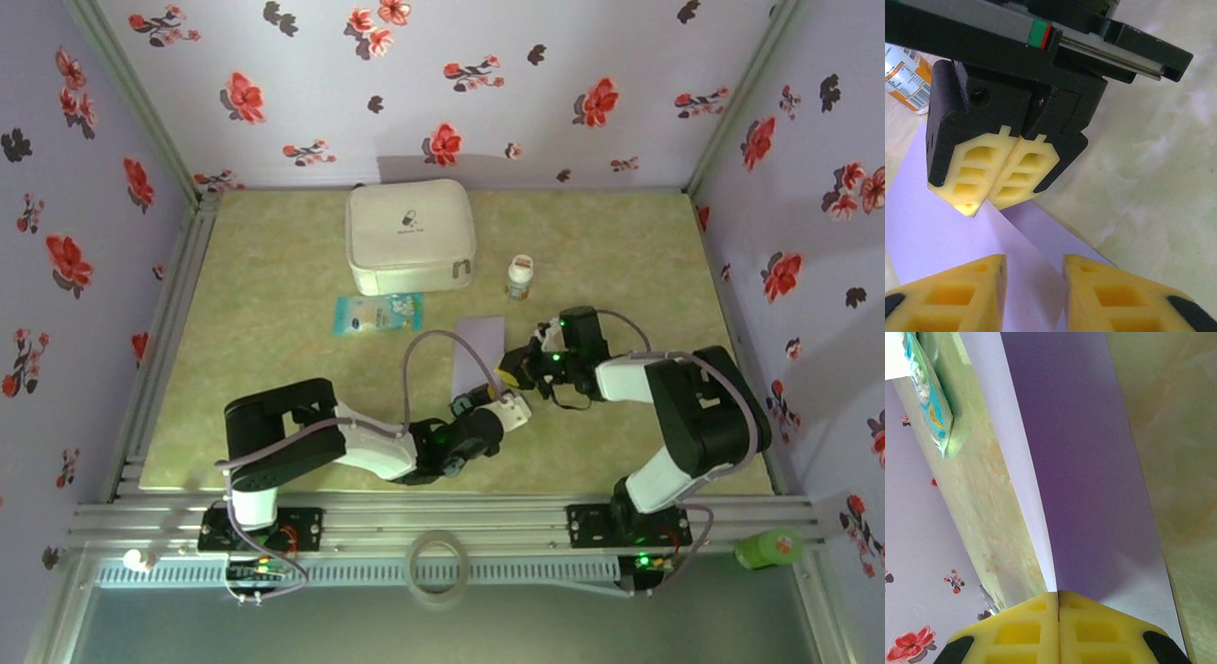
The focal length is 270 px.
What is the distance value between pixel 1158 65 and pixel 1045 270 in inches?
3.18

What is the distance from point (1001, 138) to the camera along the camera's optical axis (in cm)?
9.0

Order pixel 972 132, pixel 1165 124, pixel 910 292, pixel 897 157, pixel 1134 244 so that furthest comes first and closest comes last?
pixel 897 157 > pixel 1165 124 > pixel 1134 244 > pixel 972 132 > pixel 910 292

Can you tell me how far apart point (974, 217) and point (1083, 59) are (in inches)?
3.37

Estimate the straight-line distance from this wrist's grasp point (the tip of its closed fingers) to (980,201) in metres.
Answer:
0.038

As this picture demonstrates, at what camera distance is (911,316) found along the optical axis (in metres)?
0.055

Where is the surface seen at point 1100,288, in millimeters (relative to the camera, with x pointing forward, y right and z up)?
(71, 13, -32)

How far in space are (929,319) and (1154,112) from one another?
5.52 inches

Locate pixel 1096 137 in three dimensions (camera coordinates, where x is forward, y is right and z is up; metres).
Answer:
(0.162, 0.027, 0.017)

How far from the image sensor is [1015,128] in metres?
0.089

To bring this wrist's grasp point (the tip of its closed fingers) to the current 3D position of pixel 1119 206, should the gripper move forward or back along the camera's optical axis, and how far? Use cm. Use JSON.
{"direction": "forward", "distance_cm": 4.1}

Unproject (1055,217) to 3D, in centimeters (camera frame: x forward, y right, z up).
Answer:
(15.0, 0.2, -2.8)

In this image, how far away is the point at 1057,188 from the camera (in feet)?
0.518

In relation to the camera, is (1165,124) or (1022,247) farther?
(1165,124)

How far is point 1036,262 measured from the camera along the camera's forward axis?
95 millimetres

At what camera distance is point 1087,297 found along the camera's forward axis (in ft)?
0.212

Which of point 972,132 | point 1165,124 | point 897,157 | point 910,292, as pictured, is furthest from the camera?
point 897,157

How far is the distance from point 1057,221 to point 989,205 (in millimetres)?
43

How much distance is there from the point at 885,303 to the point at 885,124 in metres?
0.322

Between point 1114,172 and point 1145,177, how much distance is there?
16 mm

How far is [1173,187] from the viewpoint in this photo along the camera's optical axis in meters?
0.129

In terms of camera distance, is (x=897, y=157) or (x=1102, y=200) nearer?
(x=1102, y=200)

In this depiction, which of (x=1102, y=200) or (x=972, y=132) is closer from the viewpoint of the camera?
(x=972, y=132)

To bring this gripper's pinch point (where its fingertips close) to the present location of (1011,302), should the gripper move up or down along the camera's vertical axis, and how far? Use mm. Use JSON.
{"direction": "down", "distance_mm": 19}

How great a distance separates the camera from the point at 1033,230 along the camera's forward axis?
152 millimetres

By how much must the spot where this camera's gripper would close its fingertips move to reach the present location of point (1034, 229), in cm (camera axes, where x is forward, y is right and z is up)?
(5.7, -0.3, -0.6)

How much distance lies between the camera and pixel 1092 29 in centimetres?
8.0
